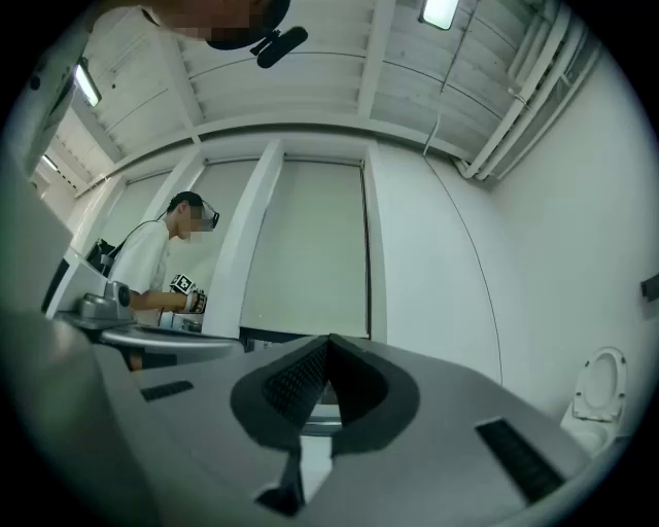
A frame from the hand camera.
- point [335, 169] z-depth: 50 in
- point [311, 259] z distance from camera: 37 in
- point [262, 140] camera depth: 44 in
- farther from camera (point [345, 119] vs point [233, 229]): Point [345, 119]
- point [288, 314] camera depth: 32 in
